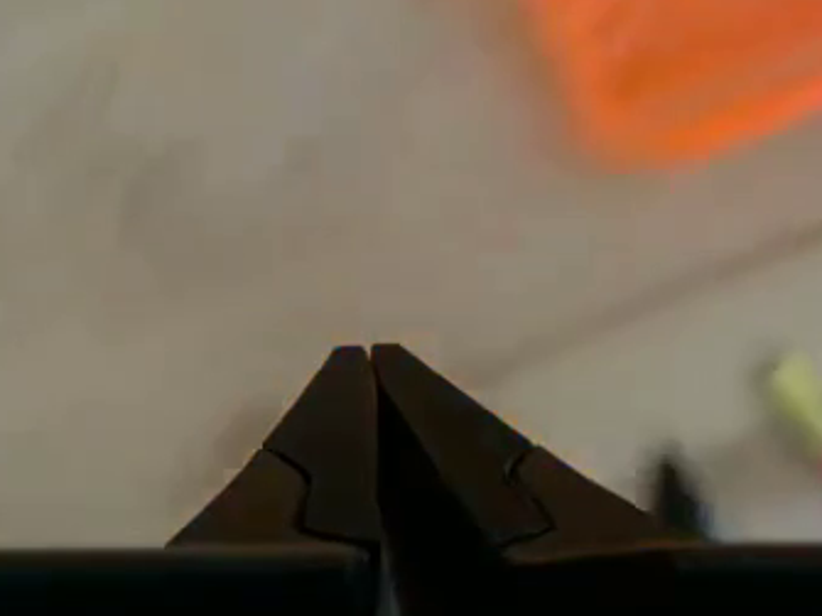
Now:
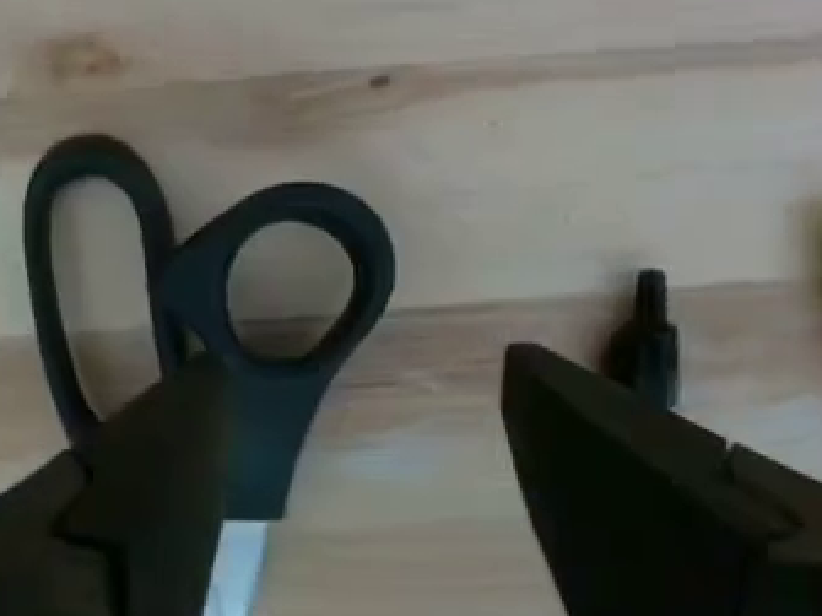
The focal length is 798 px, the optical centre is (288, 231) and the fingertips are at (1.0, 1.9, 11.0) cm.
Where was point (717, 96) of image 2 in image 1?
[672, 319]
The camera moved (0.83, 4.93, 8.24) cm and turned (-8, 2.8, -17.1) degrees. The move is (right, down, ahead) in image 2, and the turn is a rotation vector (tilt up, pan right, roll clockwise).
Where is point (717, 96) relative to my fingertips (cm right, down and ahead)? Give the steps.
Same point in image 1: (672, 319)
Lens distortion: small
Without the rotation = (672, 319) rotated by (8, -2.8, 17.1) degrees = (595, 308)
Shift in y = 308 − 96 = 212 px
Pixels from centre = 308 − 231 = 77 px
Depth = (focal length × move down − pixels from centre × move ahead) / shift = (798 × 4.93 − 77 × 8.24) / 212 = (3934.14 − 634.48) / 212 = 3299.66 / 212 = 15.6 cm
Right of the camera = (x − centre x) × depth / focal length = (717 − 288) × 15.6 / 798 = 8.4 cm
Down from the camera = (y − centre y) × depth / focal length = (96 − 231) × 15.6 / 798 = -2.6 cm
From the fingertips = (right, down, depth) − fingertips = (8.4, -2.6, 15.6) − (1.0, 1.9, 11.0) = (7.4, -4.5, 4.6) cm
Between the fingers? no
